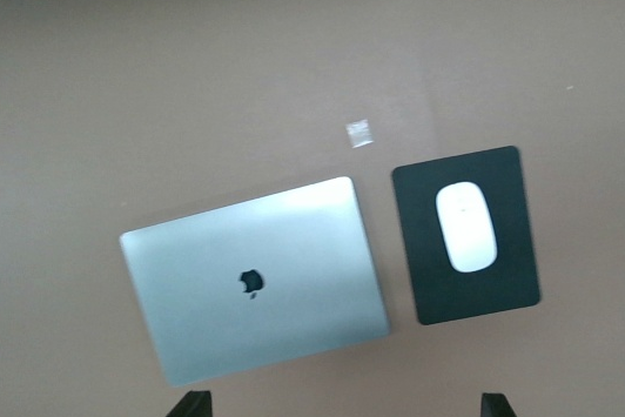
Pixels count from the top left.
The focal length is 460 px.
How wide is the white mouse where the fingers would close on it, in mm? Just the number. Answer: 63
What's the span of the white mouse along its longest direction, in mm? Just the number. Answer: 115
Ignore everything else; how wide is the silver laptop, in mm? Just the number. Answer: 209
From end to end, how long is the silver laptop, in mm? Just the number. Answer: 302
